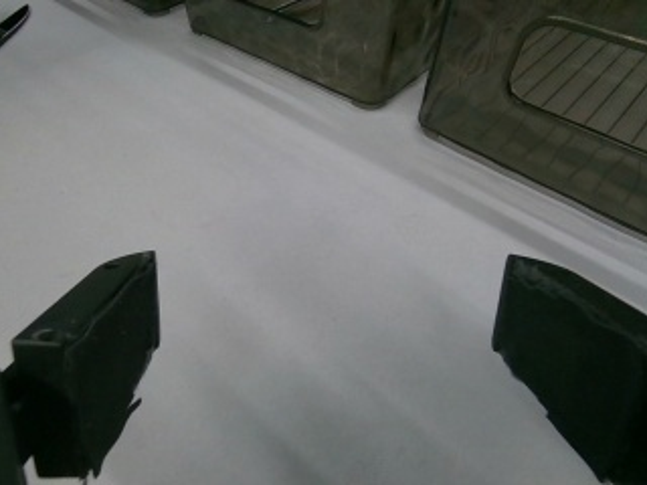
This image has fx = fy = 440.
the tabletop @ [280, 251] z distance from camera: 0.165 metres
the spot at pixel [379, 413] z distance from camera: 0.128 metres
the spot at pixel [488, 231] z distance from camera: 0.175 metres
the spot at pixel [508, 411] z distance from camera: 0.130 metres
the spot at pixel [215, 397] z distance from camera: 0.129 metres
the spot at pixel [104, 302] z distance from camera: 0.068 metres
